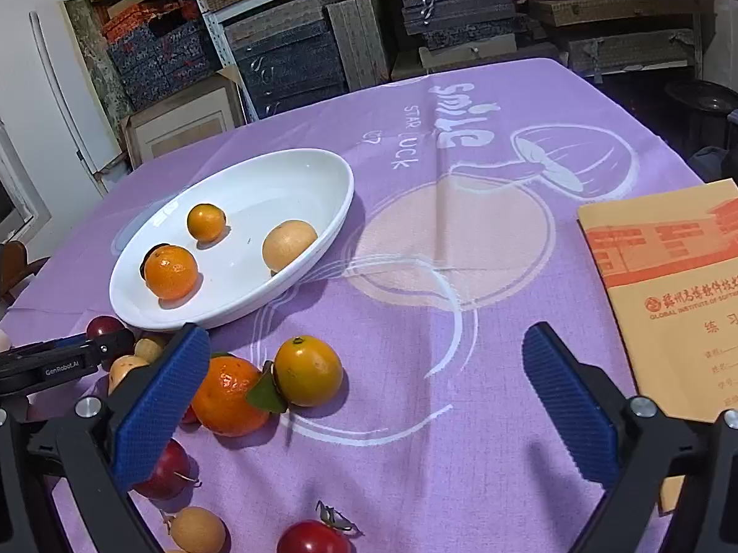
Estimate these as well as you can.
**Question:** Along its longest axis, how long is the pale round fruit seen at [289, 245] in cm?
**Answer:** 4.4 centimetres.

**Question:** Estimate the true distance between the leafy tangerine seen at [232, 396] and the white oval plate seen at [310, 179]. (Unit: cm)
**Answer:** 25.6 centimetres.

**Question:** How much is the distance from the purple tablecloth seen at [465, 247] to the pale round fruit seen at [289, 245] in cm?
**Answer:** 12.5 centimetres.

